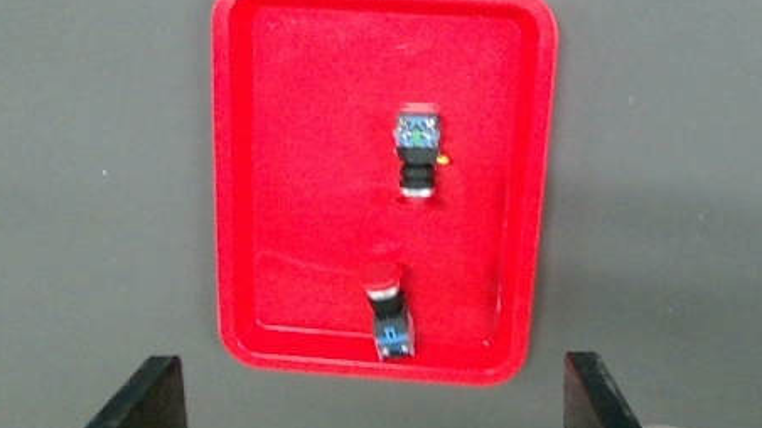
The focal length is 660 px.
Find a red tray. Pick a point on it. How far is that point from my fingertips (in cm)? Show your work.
Where the fingertips would meet: pixel (377, 397), depth ≈ 16.4 cm
Red tray: pixel (321, 59), depth ≈ 53.3 cm
Forward = object depth - fingertip depth = 53.3 - 16.4 = 36.9 cm
Right of the fingertips ≈ -6.9 cm
Down from the fingertips ≈ -13.6 cm
Total distance = √(forward² + right² + down²) = √(36.9² + (-6.9)² + (-13.6)²) = 39.9 cm
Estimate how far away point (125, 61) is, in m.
0.543
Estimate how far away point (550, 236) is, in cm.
55.6
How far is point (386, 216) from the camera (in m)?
0.560
